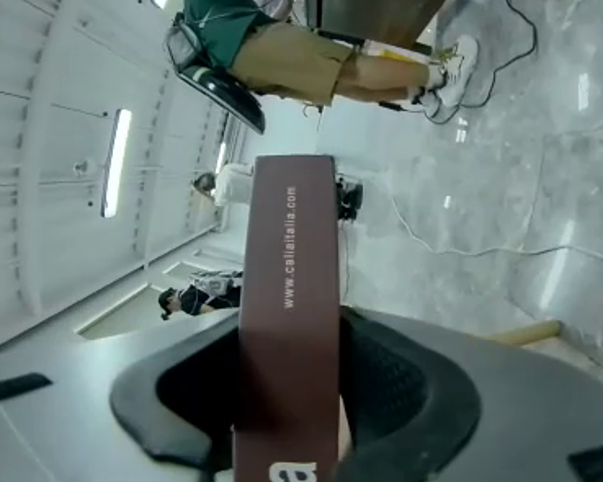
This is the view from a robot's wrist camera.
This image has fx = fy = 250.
Question: depth check: the point at (x=120, y=252) beyond the point at (x=424, y=40)?
Answer: Yes

Question: depth check: the point at (x=229, y=170) beyond the point at (x=188, y=196)?
Answer: No

Question: depth check: the point at (x=157, y=265) beyond the point at (x=129, y=198)?
Answer: Yes

Question: How far off is the point at (x=198, y=283) from whoever took this picture (m)? A rough figure will do.
Answer: 2.2 m

